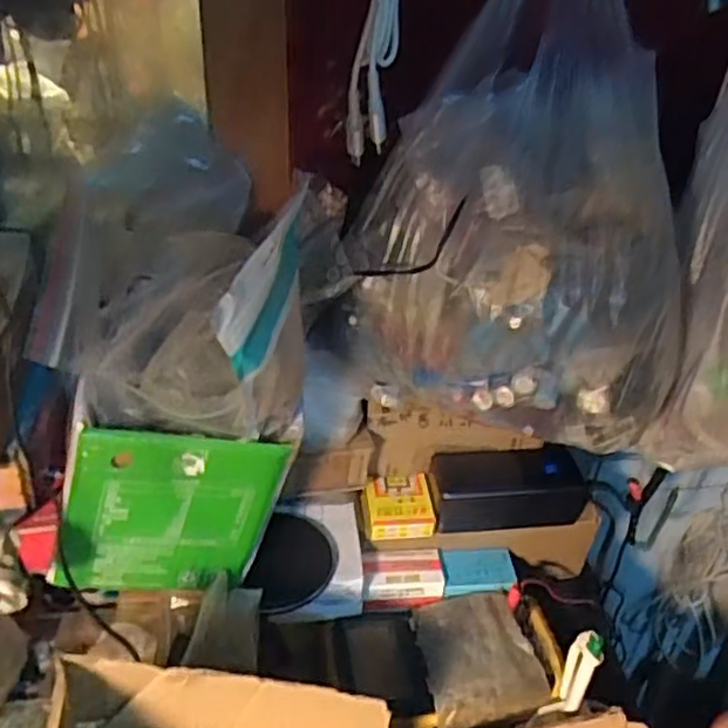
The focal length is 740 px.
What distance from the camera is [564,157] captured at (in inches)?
17.80

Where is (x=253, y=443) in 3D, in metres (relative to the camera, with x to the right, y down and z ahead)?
(-0.066, 0.049, 0.462)

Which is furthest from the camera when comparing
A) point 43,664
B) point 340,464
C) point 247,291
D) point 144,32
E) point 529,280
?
point 144,32

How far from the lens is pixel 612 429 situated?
483mm

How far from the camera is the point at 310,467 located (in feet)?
1.955

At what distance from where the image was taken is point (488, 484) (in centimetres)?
62.7

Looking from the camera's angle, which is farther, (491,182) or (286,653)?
(286,653)

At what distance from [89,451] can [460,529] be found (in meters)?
0.320

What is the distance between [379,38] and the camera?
477 mm

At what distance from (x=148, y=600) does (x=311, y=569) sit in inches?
4.66

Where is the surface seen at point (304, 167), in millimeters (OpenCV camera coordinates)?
(-44, -148, 575)

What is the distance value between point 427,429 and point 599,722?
26.3cm

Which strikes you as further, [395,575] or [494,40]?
[395,575]

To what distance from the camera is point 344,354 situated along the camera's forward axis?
0.593 meters

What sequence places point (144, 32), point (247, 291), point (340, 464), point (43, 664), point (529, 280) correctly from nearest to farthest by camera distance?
1. point (247, 291)
2. point (529, 280)
3. point (43, 664)
4. point (340, 464)
5. point (144, 32)

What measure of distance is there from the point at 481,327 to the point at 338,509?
0.255 metres

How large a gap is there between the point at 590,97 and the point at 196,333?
0.901 feet

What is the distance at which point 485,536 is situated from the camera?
64.2cm

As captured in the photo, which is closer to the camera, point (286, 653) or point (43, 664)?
point (43, 664)

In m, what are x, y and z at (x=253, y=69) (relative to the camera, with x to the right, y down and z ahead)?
(-0.080, -0.217, 0.569)

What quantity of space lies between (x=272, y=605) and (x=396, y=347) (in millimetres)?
207

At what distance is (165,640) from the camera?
0.529 m

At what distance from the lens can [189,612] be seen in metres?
0.525
